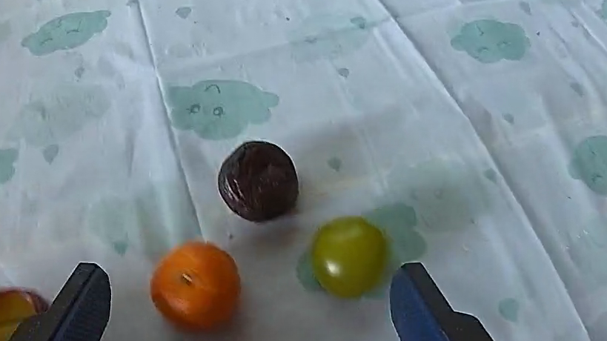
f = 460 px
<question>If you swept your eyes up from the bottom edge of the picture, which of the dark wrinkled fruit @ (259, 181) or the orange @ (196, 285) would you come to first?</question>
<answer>the orange</answer>
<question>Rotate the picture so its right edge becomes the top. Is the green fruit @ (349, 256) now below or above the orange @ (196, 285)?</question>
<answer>above</answer>
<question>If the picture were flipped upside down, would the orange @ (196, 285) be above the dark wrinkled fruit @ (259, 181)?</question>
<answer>yes</answer>
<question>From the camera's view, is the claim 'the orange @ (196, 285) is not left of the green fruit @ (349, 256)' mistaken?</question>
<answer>yes</answer>
